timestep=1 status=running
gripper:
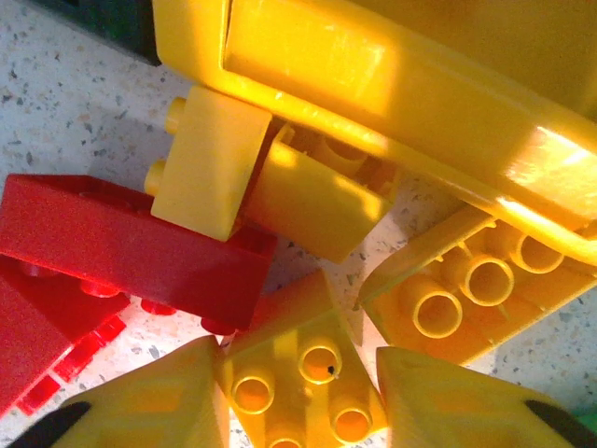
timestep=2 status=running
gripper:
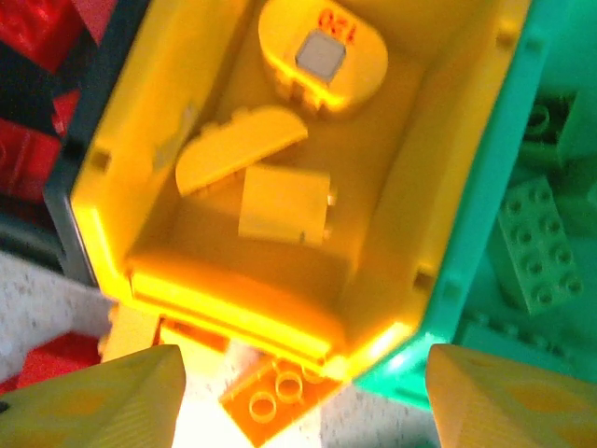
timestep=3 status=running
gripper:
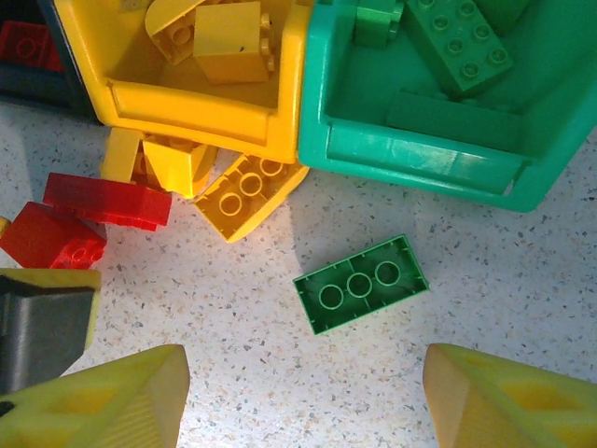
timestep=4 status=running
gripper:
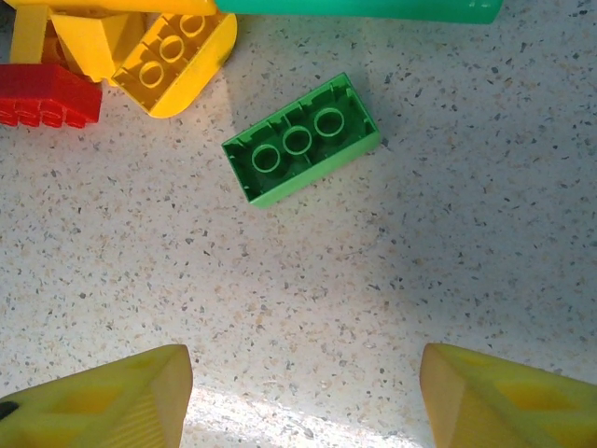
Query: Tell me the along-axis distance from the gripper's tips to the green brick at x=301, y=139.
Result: about 9.9 centimetres
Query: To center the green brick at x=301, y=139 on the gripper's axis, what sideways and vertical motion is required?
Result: left: 0.1 centimetres / up: 3.4 centimetres
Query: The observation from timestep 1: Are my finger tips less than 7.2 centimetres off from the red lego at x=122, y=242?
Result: yes
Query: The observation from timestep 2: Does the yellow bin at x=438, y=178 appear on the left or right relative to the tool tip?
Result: right
